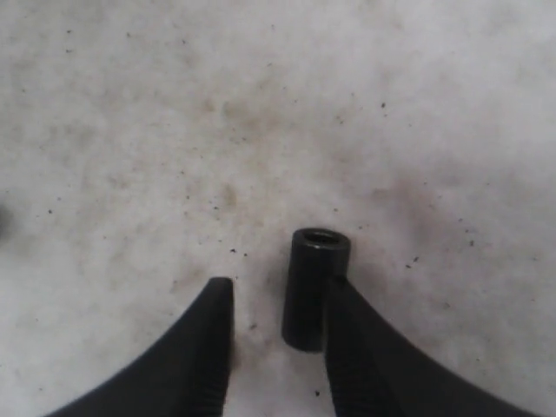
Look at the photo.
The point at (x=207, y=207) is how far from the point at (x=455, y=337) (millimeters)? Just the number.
91
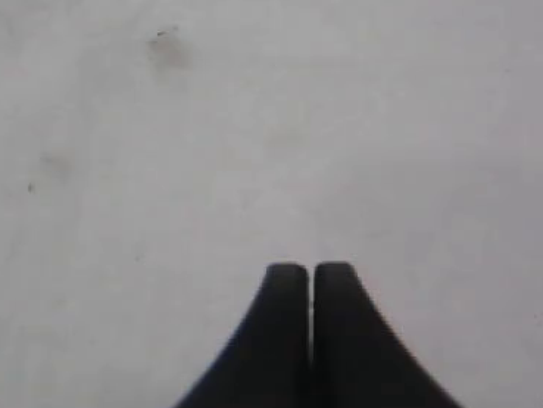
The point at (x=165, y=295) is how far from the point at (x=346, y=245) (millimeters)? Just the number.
58
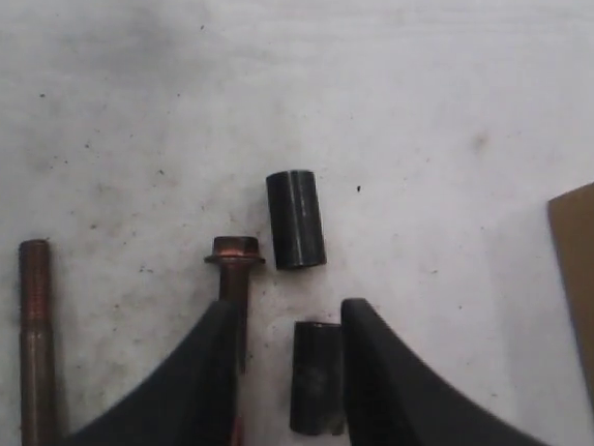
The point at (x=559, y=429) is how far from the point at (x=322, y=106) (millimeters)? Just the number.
156
